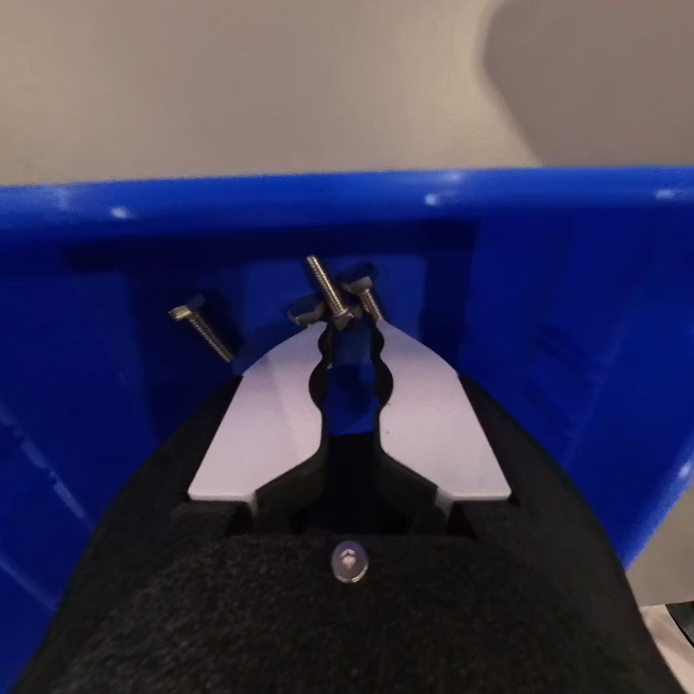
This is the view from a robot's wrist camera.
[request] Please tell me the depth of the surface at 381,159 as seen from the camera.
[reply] Roughly 127 millimetres
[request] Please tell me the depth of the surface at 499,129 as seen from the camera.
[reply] Roughly 124 millimetres
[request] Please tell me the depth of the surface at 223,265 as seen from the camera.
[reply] Roughly 140 millimetres
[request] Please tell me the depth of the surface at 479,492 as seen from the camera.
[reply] Roughly 62 millimetres
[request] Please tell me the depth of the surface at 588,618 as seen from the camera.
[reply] Roughly 45 millimetres
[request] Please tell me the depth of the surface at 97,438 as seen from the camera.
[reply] Roughly 147 millimetres
